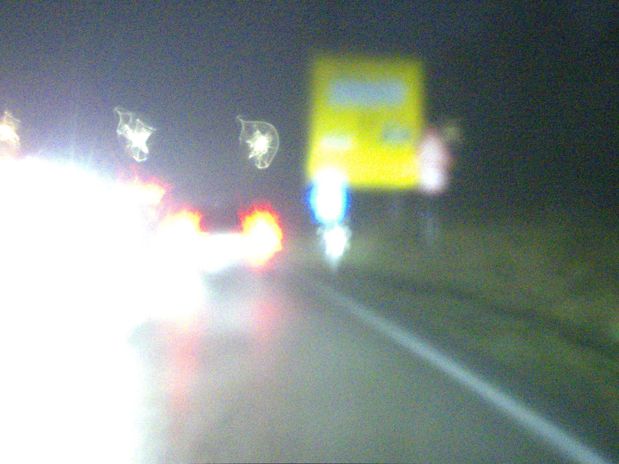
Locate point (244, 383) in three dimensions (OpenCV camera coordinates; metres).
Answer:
(-0.53, 1.22, 10.76)

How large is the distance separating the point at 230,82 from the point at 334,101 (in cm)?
324

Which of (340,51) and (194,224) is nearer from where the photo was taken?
(194,224)

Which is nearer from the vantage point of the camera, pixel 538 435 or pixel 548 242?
pixel 538 435

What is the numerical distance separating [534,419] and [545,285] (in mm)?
13849

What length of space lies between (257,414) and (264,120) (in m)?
31.6

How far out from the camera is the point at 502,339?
15.0 meters

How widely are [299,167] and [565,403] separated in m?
30.4

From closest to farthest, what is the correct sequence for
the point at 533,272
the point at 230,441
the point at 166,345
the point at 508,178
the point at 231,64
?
the point at 230,441
the point at 166,345
the point at 533,272
the point at 508,178
the point at 231,64

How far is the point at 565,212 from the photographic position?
28655 millimetres

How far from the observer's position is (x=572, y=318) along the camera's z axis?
18.8 m

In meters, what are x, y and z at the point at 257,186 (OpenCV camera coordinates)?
(-1.59, -1.37, 40.70)

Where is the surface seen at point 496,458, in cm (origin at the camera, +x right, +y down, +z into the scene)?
(115, 139, 819)

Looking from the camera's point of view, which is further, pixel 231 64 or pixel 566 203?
pixel 231 64

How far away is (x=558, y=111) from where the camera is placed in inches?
1287

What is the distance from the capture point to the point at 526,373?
12131 mm

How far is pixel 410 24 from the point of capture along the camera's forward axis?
4062 cm

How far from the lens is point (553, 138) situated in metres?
32.2

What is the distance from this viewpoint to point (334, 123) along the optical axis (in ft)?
133

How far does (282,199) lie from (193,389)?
30191 millimetres

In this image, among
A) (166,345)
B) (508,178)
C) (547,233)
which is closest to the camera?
(166,345)

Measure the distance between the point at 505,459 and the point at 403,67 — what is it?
1321 inches

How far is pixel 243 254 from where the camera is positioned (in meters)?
21.3
